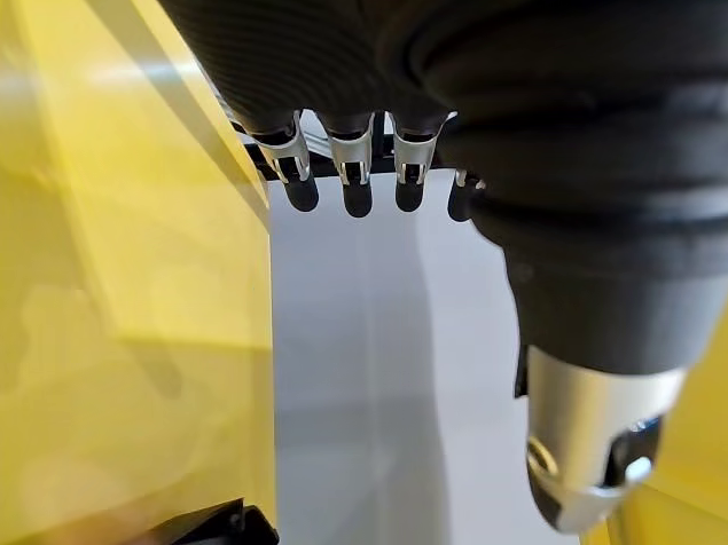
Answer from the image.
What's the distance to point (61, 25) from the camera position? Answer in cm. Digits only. 16.6
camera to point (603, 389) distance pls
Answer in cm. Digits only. 7.0
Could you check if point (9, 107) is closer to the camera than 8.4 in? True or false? True.
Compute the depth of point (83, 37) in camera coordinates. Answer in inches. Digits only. 7.1
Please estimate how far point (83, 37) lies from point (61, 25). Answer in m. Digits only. 0.016
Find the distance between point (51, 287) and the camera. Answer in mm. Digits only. 151
